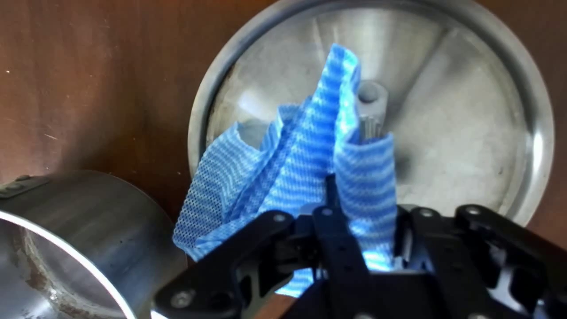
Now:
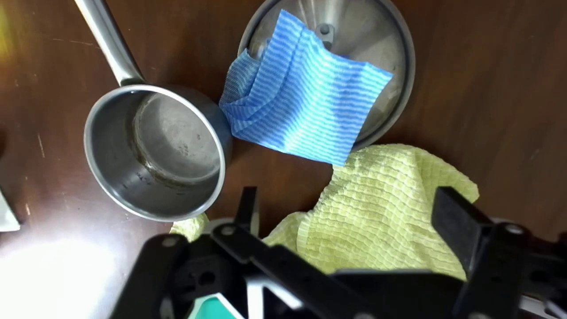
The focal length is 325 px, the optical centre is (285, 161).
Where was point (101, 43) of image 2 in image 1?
out of view
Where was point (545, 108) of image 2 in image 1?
out of view
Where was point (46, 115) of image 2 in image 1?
out of view
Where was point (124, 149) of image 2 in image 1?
[0, 271]
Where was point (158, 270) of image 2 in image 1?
on the gripper
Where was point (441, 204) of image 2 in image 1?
on the gripper
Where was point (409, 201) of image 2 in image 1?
out of view
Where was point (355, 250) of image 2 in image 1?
out of view
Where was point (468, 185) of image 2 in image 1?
out of view
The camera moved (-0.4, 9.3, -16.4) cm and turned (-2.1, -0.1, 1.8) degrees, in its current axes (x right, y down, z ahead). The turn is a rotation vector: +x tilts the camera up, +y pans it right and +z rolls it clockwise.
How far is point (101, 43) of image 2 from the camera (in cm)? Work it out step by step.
Match in image 1: out of view, so can't triangulate
Depth ≈ 30.1 cm
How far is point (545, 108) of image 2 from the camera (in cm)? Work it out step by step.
Match in image 1: out of view, so can't triangulate
Depth ≈ 35.4 cm
